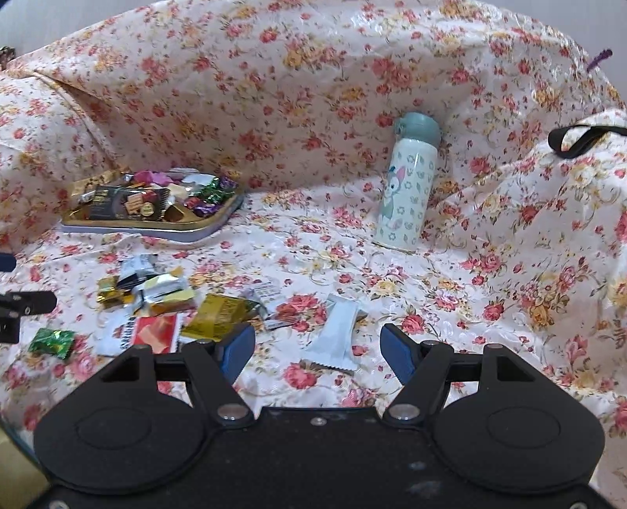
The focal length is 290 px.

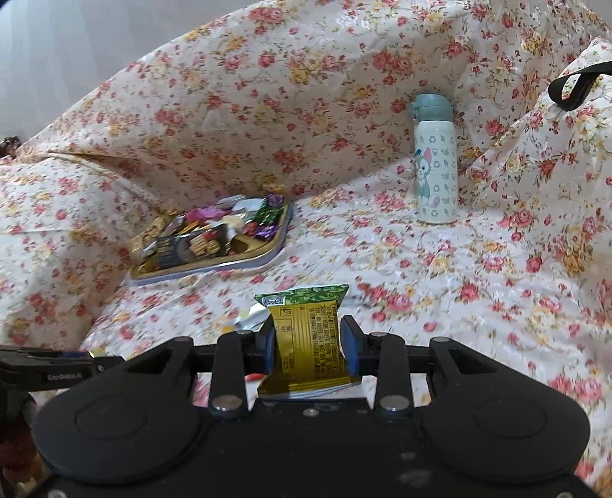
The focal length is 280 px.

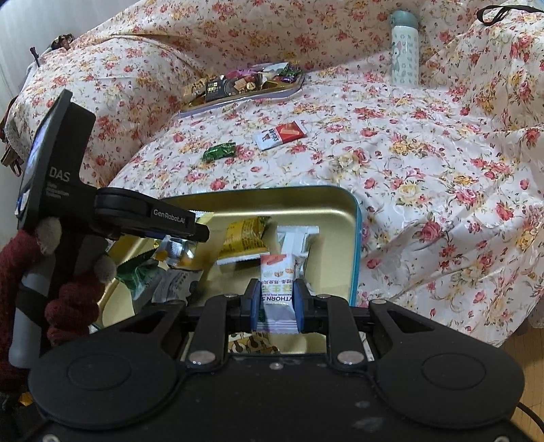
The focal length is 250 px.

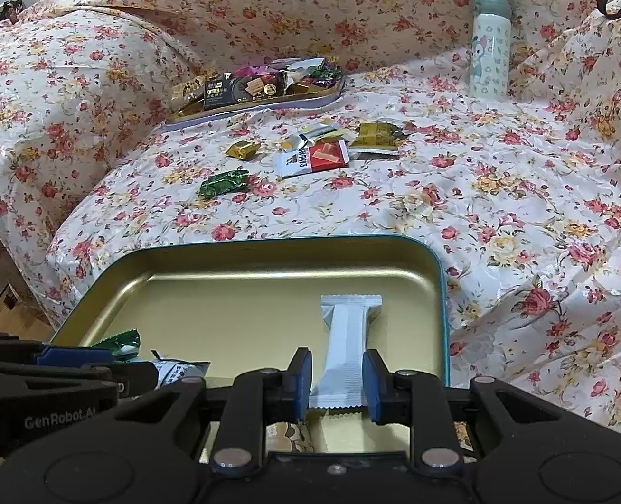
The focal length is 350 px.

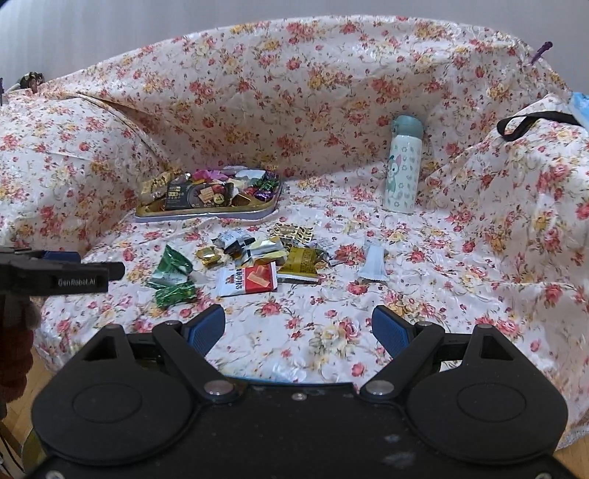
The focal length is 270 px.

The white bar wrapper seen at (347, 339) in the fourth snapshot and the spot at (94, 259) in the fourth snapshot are 12 inches apart.
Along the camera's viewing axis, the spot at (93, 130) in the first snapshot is 16 inches out.
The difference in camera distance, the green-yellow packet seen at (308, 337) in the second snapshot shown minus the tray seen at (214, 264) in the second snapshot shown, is -11 inches.
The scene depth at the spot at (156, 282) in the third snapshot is 9 inches.
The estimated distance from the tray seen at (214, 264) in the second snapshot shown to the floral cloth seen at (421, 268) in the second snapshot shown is 11 inches.
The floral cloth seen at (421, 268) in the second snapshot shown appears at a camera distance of 13 inches.
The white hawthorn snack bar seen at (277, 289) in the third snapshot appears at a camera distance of 6 inches.
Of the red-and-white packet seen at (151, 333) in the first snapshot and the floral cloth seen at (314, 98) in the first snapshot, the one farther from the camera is the floral cloth.
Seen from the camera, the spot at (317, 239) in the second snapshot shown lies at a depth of 17 inches.
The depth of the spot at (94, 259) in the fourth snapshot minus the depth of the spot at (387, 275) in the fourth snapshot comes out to 3 inches.
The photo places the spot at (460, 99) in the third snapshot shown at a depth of 14 inches.
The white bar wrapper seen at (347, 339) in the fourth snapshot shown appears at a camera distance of 7 inches.
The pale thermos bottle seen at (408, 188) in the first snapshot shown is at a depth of 14 inches.
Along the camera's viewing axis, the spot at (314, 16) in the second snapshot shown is 12 inches out.
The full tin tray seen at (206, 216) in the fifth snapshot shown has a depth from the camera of 19 inches.
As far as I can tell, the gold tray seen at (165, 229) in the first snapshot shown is 13 inches from the camera.
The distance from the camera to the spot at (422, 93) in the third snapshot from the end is 16 inches.
